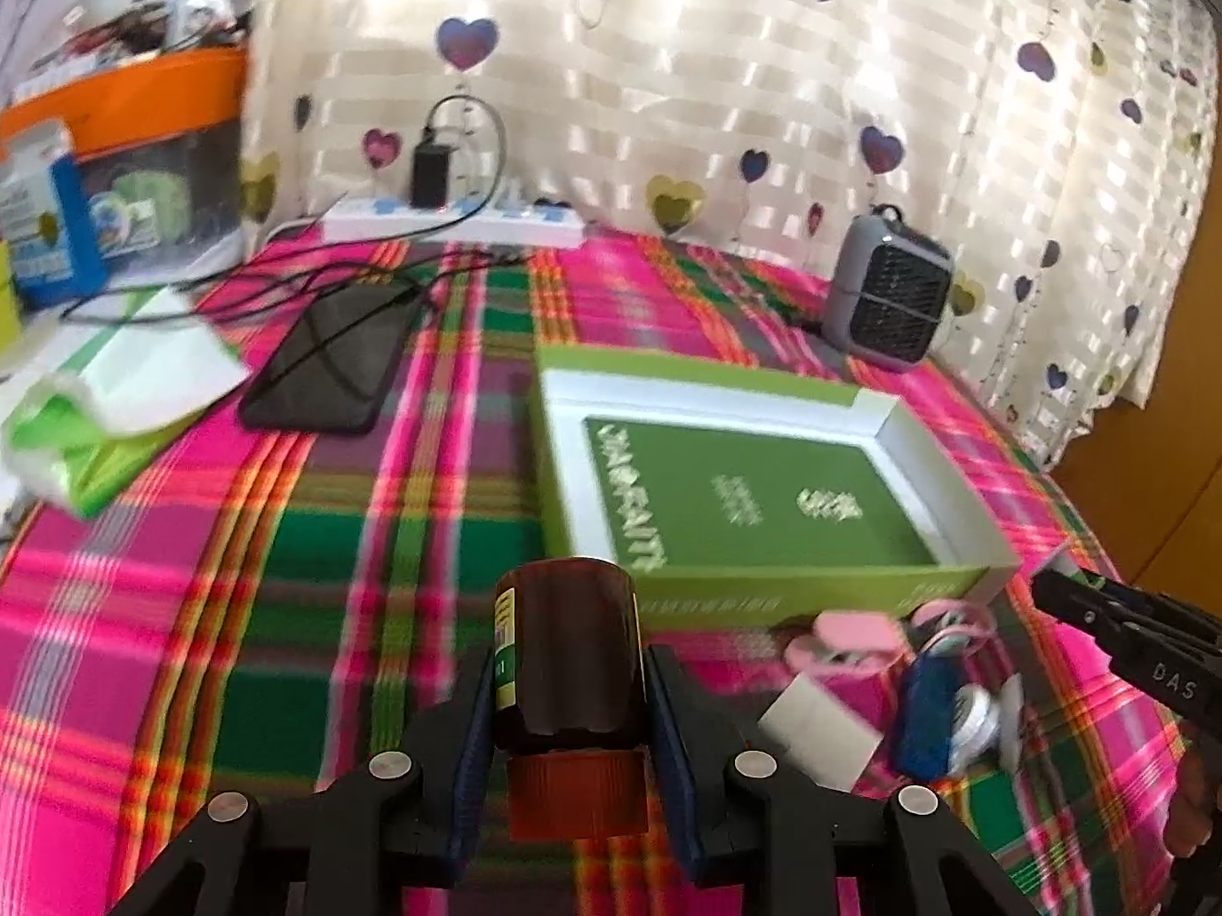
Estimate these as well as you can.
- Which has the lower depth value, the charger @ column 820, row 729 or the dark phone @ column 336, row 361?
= charger
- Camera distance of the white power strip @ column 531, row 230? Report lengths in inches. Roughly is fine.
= 18
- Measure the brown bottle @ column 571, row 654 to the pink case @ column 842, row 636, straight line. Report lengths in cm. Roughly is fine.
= 13
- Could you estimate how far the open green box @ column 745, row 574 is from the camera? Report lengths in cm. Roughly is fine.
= 17
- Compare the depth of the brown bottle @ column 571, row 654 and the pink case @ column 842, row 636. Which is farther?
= pink case
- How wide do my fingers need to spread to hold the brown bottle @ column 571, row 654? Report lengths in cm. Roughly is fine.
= 3
